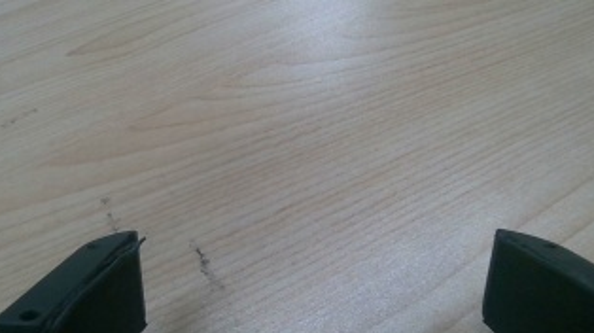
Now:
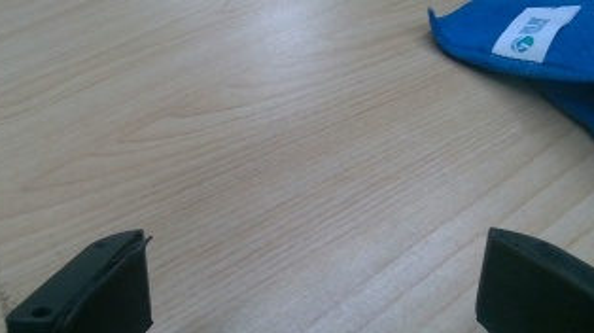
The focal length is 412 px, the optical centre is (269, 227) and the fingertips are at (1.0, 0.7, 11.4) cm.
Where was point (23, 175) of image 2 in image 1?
[129, 115]
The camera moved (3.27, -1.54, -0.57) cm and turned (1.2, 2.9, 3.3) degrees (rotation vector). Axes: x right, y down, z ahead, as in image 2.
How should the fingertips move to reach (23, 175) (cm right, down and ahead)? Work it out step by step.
In image 1: (129, 115)
Lens distortion: small
Without the rotation = (129, 115) rotated by (-1.2, -2.9, -3.3) degrees = (100, 131)
Disparity in x = 100 - 23 = 77 px
Pixels from centre = 100 - 269 = -169 px
Depth = (focal length * move right - pixels from centre * move ahead) / disparity = (412 * 3.27 - (-169) * (-0.57)) / 77 = (1347.24 - 96.33) / 77 = 1250.91 / 77 = 16.2 cm
Right of the camera = (x - centre x) * depth / focal length = (23 - 269) * 16.2 / 412 = -9.7 cm
Down from the camera = (y - centre y) * depth / focal length = (175 - 227) * 16.2 / 412 = -2.0 cm
From the fingertips = (right, down, depth) - fingertips = (-9.7, -2.0, 16.2) - (1.0, 0.7, 11.4) = (-10.7, -2.7, 4.8) cm
Between the fingers? no
